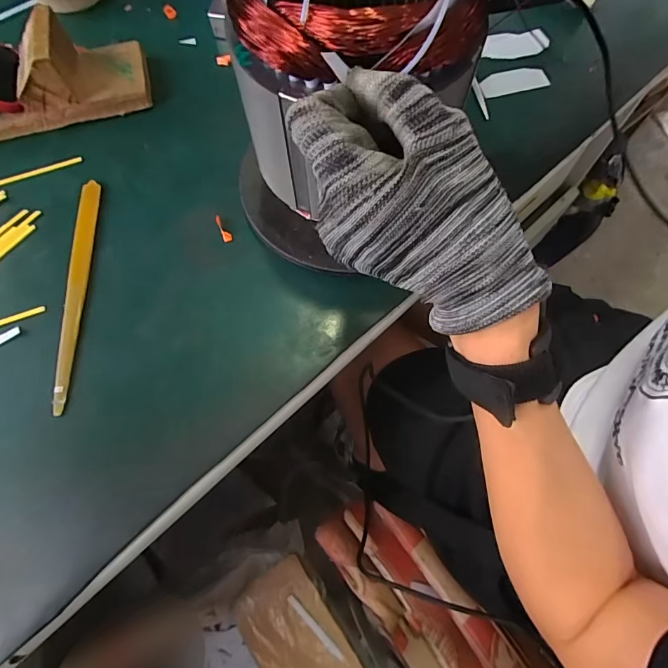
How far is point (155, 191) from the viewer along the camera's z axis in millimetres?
383

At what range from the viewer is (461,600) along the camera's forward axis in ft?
1.386

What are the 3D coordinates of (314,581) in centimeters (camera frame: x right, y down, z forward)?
(-2.9, 36.2, 59.3)

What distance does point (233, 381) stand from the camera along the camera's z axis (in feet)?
1.038

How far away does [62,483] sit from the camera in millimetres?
287

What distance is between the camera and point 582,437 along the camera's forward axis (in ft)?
1.038

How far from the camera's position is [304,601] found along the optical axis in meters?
0.595

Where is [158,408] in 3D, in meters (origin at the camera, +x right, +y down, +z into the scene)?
(-0.132, 0.056, 0.305)

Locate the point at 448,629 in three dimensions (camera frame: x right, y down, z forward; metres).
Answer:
(0.124, 0.322, 0.441)

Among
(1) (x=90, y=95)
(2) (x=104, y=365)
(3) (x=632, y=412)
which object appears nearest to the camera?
(3) (x=632, y=412)

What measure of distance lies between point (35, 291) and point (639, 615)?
1.486 ft

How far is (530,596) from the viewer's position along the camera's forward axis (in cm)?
22.9

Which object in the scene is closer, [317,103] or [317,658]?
[317,103]

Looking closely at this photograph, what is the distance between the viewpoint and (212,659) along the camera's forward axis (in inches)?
27.47

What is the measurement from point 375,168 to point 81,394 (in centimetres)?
28.0

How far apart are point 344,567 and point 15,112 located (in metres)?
0.579

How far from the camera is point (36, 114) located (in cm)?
39.4

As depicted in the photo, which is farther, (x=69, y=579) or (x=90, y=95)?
(x=90, y=95)

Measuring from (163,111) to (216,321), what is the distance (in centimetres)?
24.5

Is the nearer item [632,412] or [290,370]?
[632,412]

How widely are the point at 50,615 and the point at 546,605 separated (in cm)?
30.3

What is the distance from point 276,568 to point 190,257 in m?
0.509

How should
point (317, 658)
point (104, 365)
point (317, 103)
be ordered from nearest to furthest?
point (317, 103) → point (104, 365) → point (317, 658)
